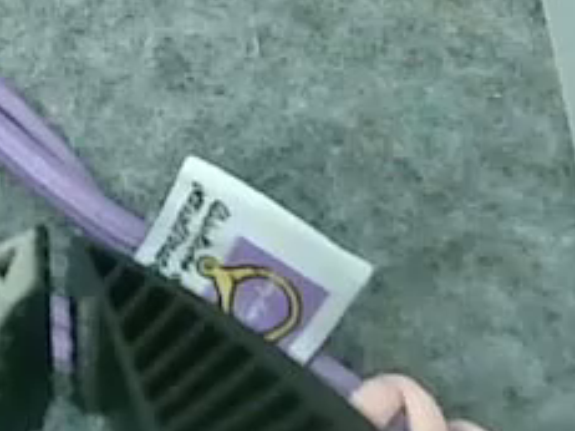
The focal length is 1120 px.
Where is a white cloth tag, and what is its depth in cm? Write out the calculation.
Location: (225, 240)
Edges: (164, 204), (341, 315)
Apparent size = √((341 - 164)² + (315 - 204)²) = 209 px
Physical size ≈ 2.9 cm
Distance = focal length × physical size / apparent size = 1120 × 2.9 / 209 = 15.5 cm
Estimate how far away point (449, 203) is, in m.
0.18
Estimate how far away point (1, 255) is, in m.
0.13
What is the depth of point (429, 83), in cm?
18.9
